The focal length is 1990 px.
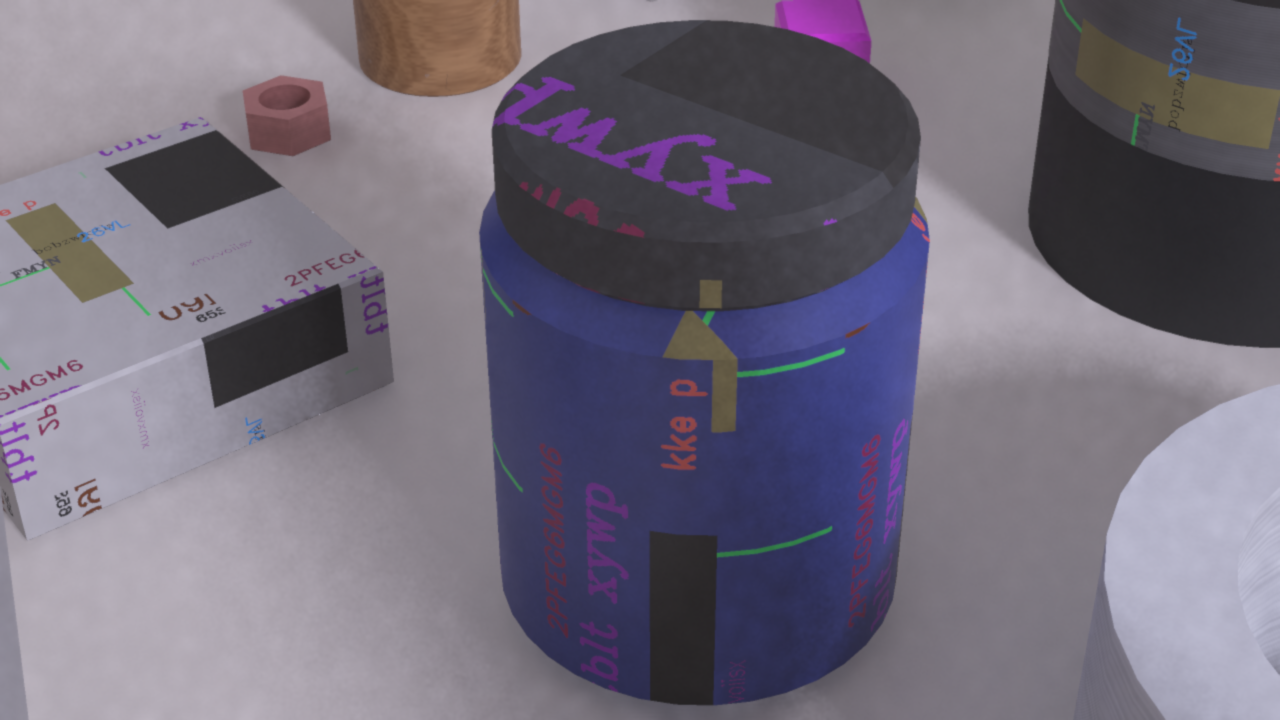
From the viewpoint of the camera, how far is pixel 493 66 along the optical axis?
0.496 meters

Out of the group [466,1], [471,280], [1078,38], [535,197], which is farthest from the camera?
[466,1]

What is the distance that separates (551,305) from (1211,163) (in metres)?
0.163

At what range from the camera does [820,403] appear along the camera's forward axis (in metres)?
0.290

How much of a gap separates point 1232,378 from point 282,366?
189 mm

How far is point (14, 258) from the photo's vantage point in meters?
0.387

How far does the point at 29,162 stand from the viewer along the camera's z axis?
1.545 feet

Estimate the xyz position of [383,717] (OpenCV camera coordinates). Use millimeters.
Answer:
(-42, 59, 328)

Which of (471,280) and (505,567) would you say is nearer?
(505,567)

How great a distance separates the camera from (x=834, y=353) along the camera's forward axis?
286mm

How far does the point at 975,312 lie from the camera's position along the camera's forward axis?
420 millimetres

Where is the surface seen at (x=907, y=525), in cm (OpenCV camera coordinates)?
(4.9, 3.1, 36.6)

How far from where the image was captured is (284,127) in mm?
468

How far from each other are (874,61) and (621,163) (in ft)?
0.780

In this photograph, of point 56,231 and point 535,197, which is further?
point 56,231

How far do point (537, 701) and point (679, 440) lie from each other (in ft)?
0.216

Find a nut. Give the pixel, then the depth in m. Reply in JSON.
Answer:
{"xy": [287, 115], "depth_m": 0.468}

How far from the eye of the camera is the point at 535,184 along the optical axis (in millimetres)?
282
